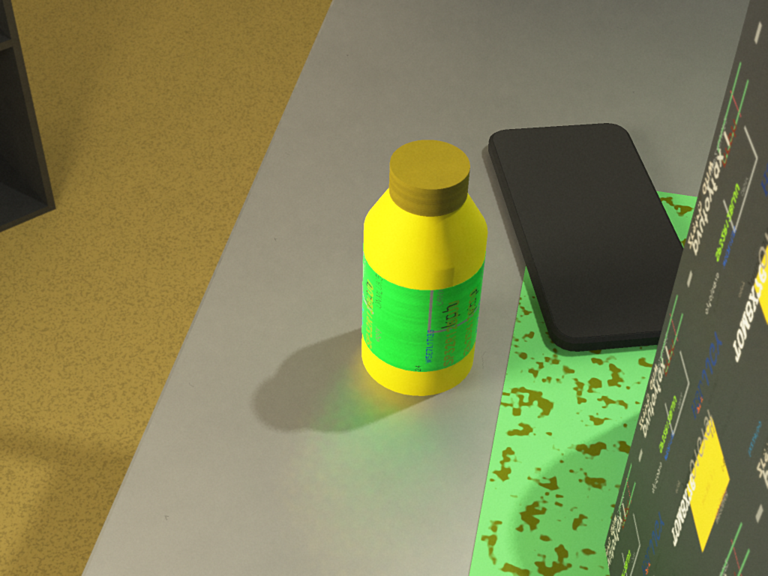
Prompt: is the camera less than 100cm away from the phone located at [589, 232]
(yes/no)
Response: Yes

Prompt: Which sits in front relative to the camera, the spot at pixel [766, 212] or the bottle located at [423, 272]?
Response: spot at pixel [766, 212]

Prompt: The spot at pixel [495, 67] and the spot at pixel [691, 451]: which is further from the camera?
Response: spot at pixel [495, 67]

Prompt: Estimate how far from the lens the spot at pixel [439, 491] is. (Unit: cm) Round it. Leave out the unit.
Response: 46

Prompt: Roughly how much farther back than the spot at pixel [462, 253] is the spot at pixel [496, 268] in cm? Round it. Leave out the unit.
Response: 11

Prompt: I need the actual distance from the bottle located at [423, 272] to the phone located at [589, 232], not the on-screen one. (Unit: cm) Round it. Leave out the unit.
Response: 14

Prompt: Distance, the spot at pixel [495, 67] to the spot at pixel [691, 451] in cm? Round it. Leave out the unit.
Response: 38

